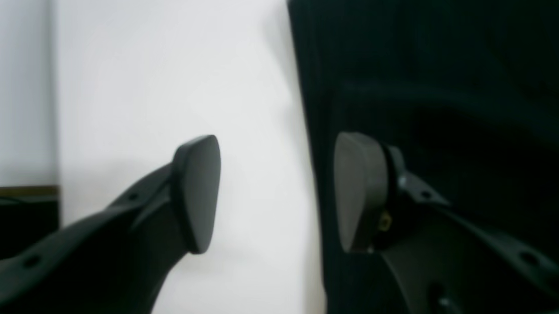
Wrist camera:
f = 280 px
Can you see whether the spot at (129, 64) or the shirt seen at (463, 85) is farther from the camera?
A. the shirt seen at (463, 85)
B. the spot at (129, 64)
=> B.
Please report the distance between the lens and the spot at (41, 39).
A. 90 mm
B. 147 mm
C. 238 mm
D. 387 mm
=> D.
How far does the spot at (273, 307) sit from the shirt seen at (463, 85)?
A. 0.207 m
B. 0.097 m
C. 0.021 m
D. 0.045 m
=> A.
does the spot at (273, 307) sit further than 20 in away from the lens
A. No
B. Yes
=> A.
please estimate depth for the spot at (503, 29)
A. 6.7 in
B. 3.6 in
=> A.
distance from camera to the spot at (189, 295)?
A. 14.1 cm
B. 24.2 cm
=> B.
